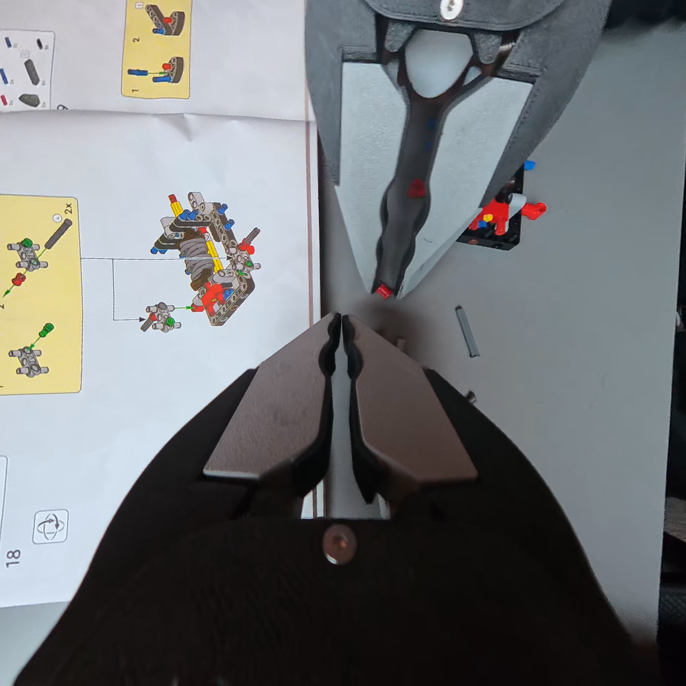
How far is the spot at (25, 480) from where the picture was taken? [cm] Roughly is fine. 15
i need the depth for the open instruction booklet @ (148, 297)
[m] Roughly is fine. 0.16
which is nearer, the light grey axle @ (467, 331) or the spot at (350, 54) spot at (350, 54)
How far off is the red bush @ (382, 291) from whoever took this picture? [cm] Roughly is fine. 17
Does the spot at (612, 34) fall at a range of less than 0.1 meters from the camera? no
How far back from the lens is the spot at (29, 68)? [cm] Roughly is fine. 17
